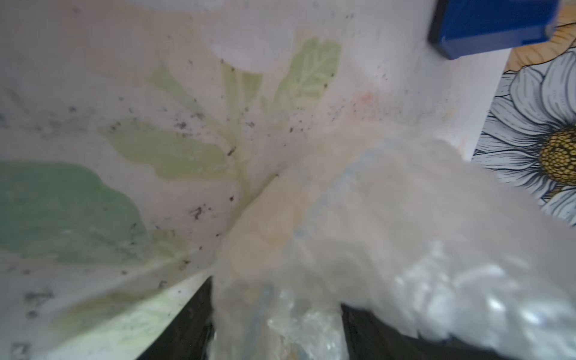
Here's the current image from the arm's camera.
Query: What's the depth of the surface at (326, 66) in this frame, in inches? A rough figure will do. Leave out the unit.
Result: 4
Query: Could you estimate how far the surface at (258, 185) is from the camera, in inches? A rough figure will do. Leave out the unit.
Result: 4
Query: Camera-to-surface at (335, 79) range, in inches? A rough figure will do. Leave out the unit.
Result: 5
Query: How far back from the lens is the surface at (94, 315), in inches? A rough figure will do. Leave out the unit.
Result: 3
